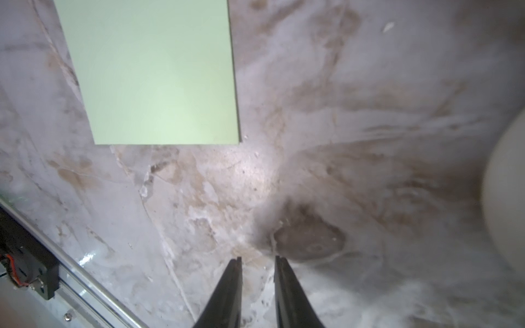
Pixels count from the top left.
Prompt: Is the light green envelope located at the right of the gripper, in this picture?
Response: no

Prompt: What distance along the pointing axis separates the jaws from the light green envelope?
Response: 1.8 inches

